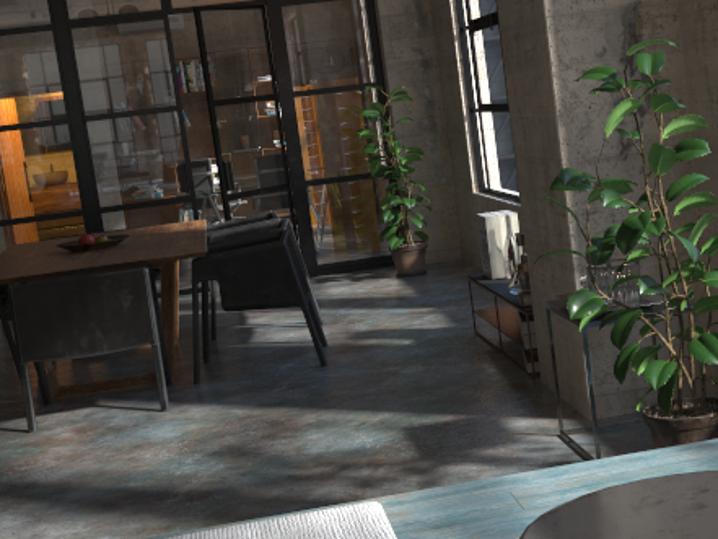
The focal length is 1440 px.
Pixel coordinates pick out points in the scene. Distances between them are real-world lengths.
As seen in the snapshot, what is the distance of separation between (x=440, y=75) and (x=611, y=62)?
20.6ft

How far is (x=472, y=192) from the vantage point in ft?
37.4

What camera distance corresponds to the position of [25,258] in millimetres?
8908

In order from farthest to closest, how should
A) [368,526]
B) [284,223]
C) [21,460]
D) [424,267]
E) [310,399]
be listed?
[424,267]
[284,223]
[310,399]
[21,460]
[368,526]

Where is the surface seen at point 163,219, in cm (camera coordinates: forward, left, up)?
(1233, 161, 42)

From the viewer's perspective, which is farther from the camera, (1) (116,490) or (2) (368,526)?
(1) (116,490)

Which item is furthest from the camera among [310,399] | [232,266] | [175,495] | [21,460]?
[232,266]

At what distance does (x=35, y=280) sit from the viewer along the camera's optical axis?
8.28 m

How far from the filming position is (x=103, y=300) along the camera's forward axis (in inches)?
298

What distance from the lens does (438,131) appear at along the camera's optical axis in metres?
12.3

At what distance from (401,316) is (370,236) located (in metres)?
2.95

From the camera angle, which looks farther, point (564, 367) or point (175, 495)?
point (564, 367)

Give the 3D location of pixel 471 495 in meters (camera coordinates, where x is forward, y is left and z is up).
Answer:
(3.61, -0.28, -0.57)

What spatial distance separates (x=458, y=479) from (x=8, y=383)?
4.42 meters

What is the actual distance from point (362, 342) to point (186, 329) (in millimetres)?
1971

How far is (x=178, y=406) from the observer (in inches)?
301

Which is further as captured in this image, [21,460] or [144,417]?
[144,417]

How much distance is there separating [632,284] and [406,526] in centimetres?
218

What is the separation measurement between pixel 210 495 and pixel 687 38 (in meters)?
2.67

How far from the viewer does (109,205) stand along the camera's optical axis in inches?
484

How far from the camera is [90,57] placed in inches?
478

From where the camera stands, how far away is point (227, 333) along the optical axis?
997cm

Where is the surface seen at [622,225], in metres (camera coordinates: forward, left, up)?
(4.76, -0.88, 0.15)
